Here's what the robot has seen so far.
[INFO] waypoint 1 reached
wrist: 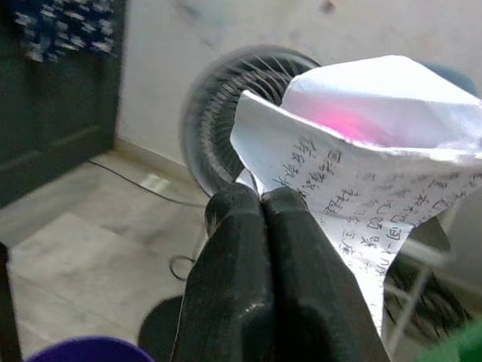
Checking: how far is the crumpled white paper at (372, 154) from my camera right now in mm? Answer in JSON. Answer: {"value_mm": 101}
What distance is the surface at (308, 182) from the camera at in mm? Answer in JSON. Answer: {"value_mm": 114}
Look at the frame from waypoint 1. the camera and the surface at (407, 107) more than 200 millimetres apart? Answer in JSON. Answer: {"value": false}
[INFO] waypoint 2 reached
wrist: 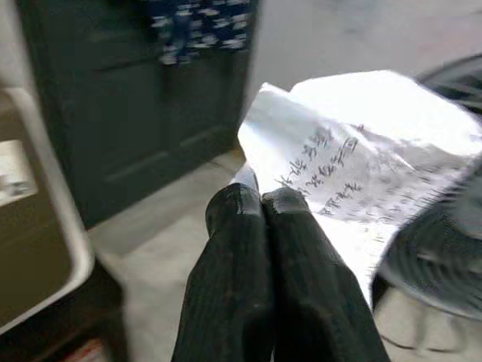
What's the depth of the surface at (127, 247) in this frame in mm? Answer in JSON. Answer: {"value_mm": 987}
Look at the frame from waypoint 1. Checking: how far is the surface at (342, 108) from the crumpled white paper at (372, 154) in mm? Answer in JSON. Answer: {"value_mm": 20}
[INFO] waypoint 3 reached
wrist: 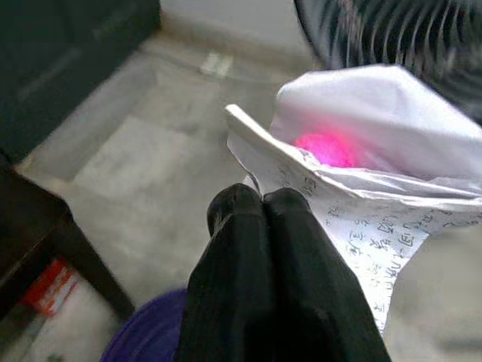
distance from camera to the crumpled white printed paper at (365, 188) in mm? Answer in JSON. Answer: {"value_mm": 108}
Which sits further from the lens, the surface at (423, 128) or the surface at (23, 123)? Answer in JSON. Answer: {"value": "surface at (23, 123)"}
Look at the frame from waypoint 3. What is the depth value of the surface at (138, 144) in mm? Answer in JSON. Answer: {"value_mm": 928}
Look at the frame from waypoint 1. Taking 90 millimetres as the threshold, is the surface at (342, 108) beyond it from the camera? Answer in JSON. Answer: {"value": true}
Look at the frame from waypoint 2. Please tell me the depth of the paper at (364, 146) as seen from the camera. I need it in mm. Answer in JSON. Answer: {"value_mm": 108}
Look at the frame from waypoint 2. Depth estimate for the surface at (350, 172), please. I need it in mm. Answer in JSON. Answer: {"value_mm": 112}
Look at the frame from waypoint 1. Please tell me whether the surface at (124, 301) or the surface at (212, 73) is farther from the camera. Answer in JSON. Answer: {"value": "surface at (124, 301)"}
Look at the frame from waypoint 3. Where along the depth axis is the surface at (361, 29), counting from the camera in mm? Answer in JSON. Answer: {"value_mm": 280}
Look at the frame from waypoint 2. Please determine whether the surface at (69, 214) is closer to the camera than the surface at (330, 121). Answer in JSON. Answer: {"value": false}
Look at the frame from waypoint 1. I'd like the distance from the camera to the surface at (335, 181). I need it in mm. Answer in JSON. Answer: {"value_mm": 111}
